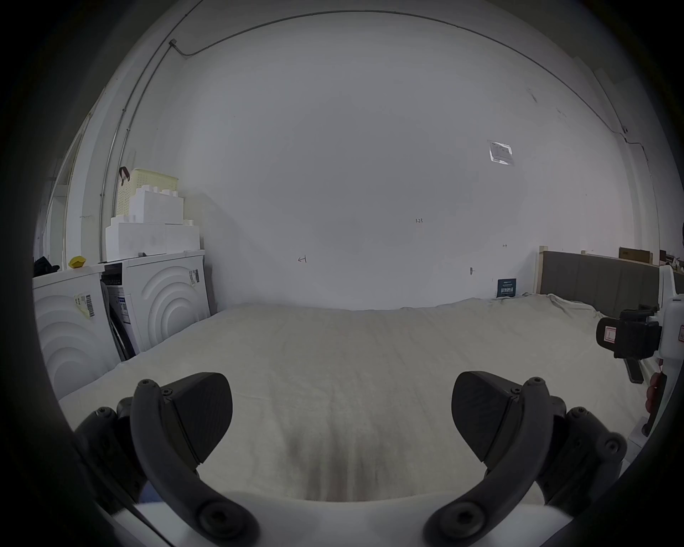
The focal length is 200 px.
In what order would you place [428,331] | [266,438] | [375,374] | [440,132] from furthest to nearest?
[440,132], [428,331], [375,374], [266,438]

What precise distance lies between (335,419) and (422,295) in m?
0.885

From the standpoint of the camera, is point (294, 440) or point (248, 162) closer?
point (294, 440)

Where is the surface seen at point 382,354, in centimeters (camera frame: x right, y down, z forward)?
(11.6, 23.6, 55.8)

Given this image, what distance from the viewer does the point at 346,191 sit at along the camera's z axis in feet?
3.321

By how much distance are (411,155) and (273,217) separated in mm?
849

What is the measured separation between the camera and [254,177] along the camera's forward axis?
1.026 m

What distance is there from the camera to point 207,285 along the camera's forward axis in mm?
1138

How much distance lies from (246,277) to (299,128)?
0.938m

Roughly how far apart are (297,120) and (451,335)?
4.432 ft

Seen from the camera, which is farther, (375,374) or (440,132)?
(440,132)

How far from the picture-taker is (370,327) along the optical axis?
767 millimetres

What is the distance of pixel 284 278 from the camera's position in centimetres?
109.7

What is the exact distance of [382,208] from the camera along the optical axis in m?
1.016

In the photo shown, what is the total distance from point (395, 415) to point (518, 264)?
130.3 cm

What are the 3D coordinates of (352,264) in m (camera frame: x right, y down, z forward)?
(0.052, -0.054, 1.064)

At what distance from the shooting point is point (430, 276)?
3.442 feet

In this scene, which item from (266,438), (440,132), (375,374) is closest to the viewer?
(266,438)

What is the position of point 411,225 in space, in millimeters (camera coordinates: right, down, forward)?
(366, -262, 1020)

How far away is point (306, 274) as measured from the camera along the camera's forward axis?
108.6 cm

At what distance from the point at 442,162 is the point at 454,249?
20.03 inches

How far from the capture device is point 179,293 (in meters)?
0.782

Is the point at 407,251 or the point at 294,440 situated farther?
the point at 407,251
